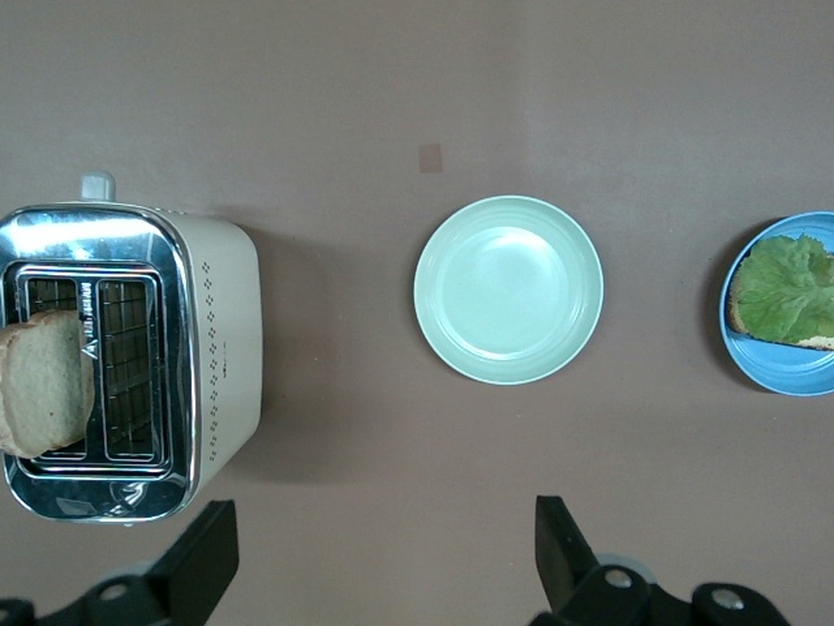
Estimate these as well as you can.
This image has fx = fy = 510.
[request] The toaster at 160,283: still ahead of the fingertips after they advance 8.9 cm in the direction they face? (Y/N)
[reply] Y
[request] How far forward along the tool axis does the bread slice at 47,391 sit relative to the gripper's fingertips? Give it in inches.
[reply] Something like 7.9 in.
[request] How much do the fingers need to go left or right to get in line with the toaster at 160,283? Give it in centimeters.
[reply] Something like 18.2 cm left.
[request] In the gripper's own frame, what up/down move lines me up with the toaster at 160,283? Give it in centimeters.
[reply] It's 7.0 cm up.
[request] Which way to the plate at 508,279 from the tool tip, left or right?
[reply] Going by the photo, right.
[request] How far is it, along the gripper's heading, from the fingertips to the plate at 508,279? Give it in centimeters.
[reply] Roughly 38.9 cm ahead of the tips.
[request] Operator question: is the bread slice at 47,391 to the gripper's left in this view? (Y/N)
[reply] Y
